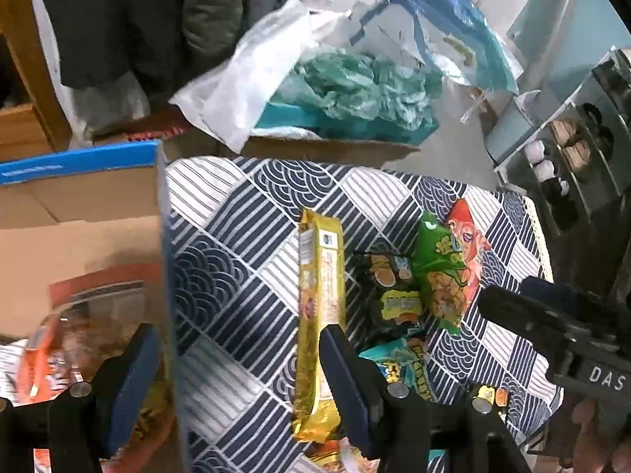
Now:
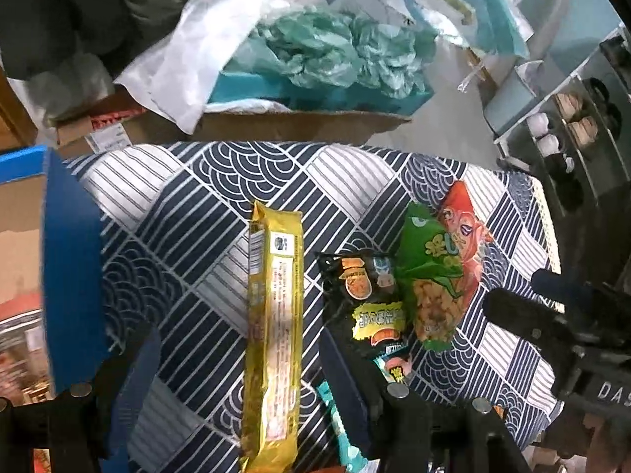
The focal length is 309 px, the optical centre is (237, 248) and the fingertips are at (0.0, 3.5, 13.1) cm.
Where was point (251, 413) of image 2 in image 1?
[305, 379]
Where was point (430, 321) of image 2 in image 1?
[443, 302]
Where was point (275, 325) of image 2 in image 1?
[325, 302]
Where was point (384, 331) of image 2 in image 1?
[405, 314]
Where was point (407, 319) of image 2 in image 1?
[424, 306]
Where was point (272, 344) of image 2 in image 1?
[323, 317]
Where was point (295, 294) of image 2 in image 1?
[339, 278]
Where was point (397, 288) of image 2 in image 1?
[414, 281]
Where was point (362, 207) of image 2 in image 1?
[384, 217]
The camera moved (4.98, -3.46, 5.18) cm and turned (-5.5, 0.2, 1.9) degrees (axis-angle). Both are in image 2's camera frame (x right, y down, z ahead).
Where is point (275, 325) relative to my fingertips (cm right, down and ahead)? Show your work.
Match in image 1: (325, 302)
Lens distortion: small
Without the rotation = (325, 302) rotated by (5.5, -0.2, -1.9) degrees = (324, 269)
Disparity in y = 269 - 325 = -56 px
Pixels from centre = 269 - 248 = 21 px
Depth = (focal length * move down - pixels from centre * move ahead) / disparity = (309 * (-3.46) - 21 * 5.18) / (-56) = (-1069.14 - 108.78) / (-56) = -1177.92 / (-56) = 21.0 cm
Right of the camera = (x - centre x) * depth / focal length = (275 - 237) * 21.0 / 309 = 2.6 cm
Down from the camera = (y - centre y) * depth / focal length = (325 - 248) * 21.0 / 309 = 5.2 cm
From the fingertips = (right, down, depth) - fingertips = (2.6, 5.2, 21.0) - (0.0, 3.5, 13.1) = (2.6, 1.7, 7.9) cm
Between the fingers? no
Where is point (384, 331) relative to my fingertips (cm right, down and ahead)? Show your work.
Match in image 1: (405, 314)
Lens distortion: significant, but it mostly cancels in the depth
Without the rotation = (405, 314) rotated by (5.5, -0.2, -1.9) degrees = (403, 278)
Disparity in y = 278 - 331 = -53 px
Pixels from centre = 278 - 248 = 30 px
Depth = (focal length * move down - pixels from centre * move ahead) / disparity = (309 * (-3.46) - 30 * 5.18) / (-53) = (-1069.14 - 155.4) / (-53) = -1224.54 / (-53) = 23.1 cm
Right of the camera: about 12.3 cm
Down from the camera: about 6.9 cm
From the fingertips = (right, down, depth) - fingertips = (12.3, 6.9, 23.1) - (0.0, 3.5, 13.1) = (12.3, 3.4, 10.0) cm
Between the fingers? no
